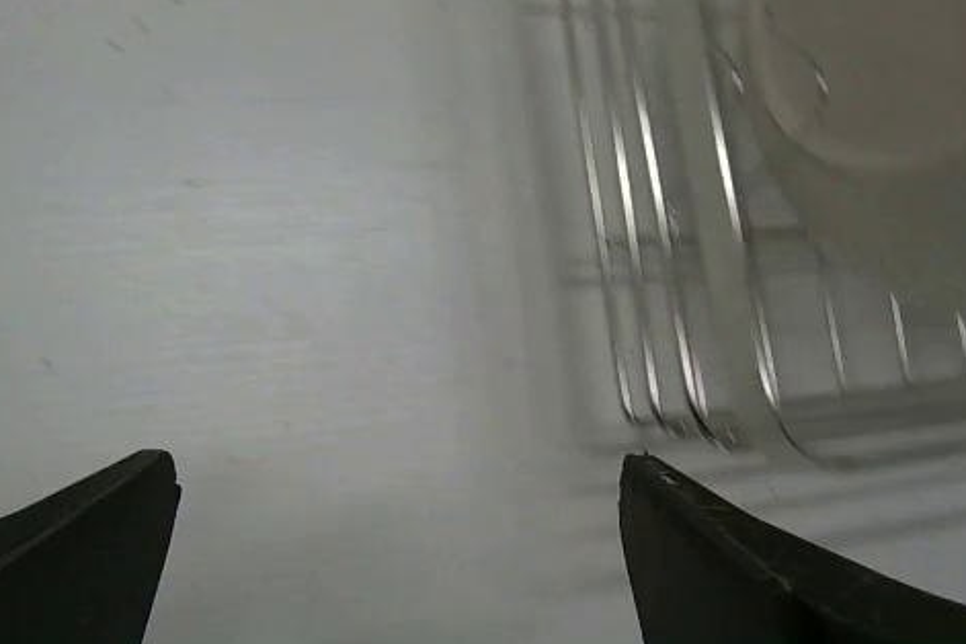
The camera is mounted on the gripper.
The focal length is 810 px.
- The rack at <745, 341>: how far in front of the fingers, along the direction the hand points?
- ~12.8 centimetres
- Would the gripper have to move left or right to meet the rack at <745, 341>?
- right
